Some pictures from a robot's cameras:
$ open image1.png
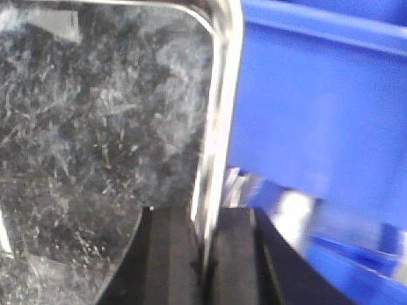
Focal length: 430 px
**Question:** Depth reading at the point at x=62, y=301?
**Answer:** ~15 cm

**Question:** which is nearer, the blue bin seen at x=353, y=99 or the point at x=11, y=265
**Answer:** The point at x=11, y=265

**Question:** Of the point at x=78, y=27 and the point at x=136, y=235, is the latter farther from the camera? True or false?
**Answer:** False

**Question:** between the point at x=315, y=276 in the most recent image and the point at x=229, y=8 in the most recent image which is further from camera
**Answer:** The point at x=229, y=8 in the most recent image

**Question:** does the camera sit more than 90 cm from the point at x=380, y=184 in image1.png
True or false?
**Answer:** False

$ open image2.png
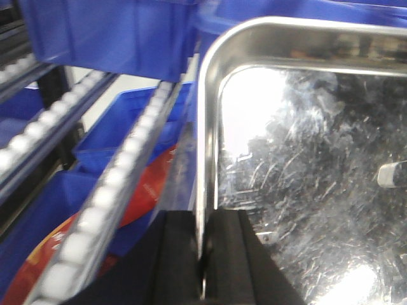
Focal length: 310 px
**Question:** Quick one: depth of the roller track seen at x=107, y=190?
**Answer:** ~38 cm

